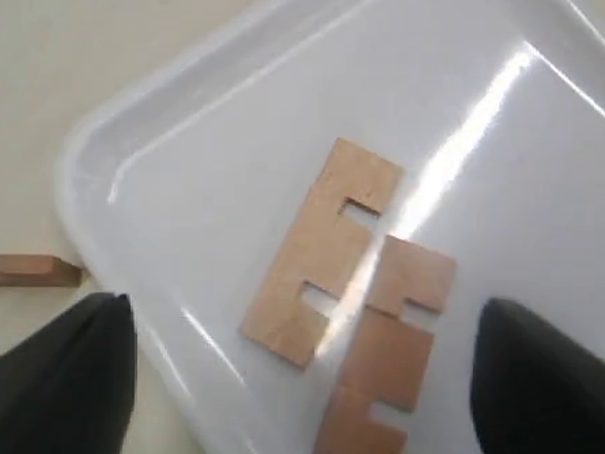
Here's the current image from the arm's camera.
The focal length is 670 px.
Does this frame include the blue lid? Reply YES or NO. NO.
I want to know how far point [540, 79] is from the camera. 23.7 cm.
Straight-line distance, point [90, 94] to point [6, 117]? 3.2 cm.
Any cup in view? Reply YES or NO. NO.
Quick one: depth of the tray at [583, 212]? 22.5 cm.
